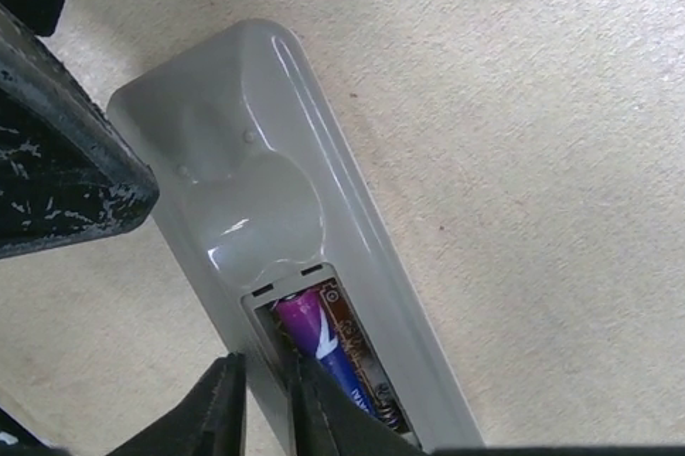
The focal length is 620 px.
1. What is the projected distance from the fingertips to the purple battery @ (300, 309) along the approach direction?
0.6cm
